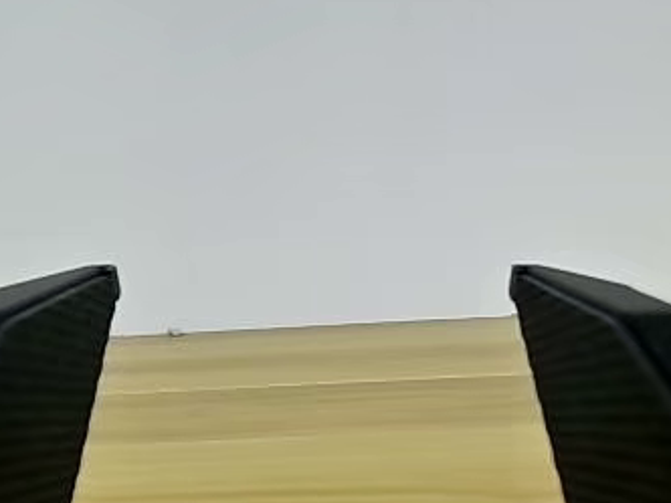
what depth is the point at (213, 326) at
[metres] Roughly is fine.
0.74 metres
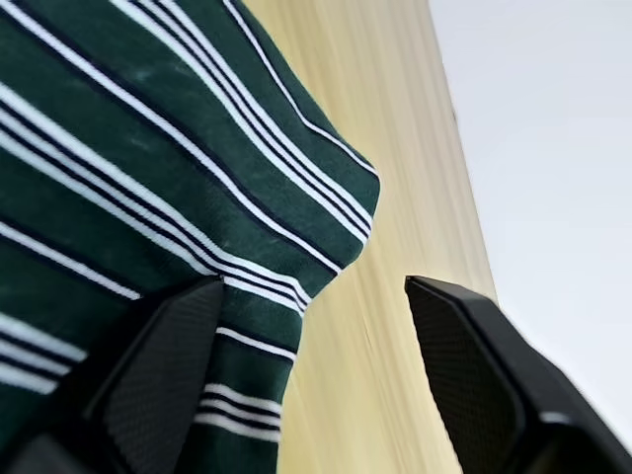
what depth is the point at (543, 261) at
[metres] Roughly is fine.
0.53 metres
